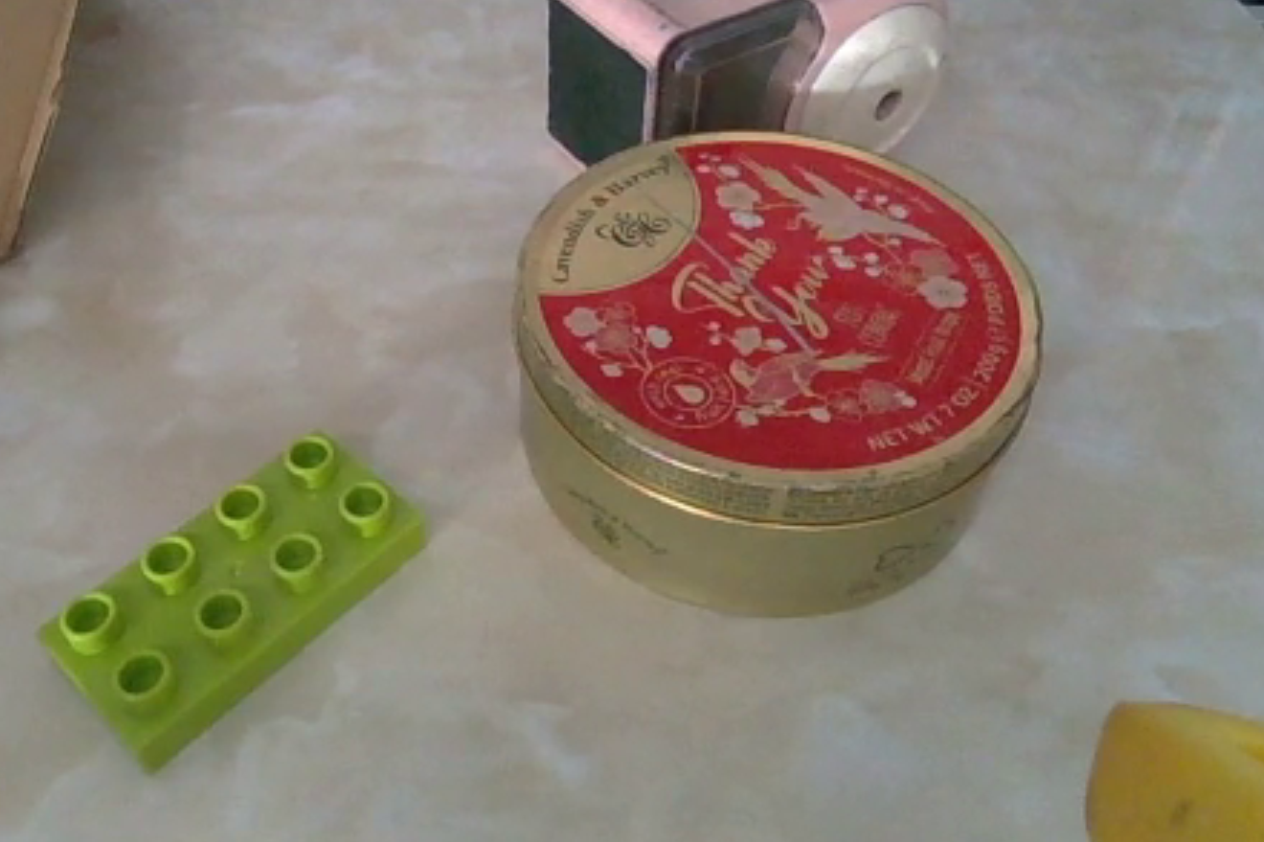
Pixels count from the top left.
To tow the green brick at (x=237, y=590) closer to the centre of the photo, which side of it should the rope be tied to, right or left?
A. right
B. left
A. right
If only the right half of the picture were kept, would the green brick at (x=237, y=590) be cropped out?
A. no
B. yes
B. yes
